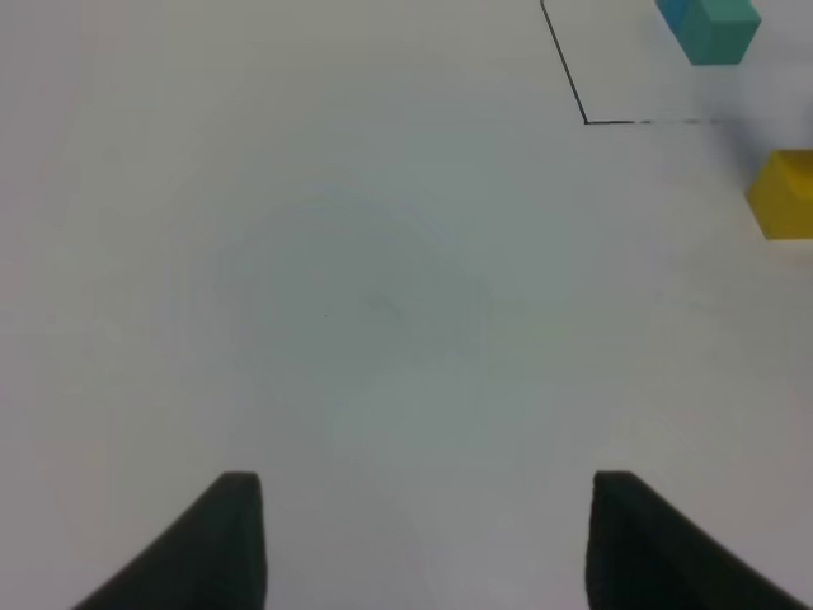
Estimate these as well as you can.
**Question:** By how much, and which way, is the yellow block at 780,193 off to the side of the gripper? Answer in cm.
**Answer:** right by 22.1 centimetres

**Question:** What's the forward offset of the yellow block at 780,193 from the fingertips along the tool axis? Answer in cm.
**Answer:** 35.7 centimetres

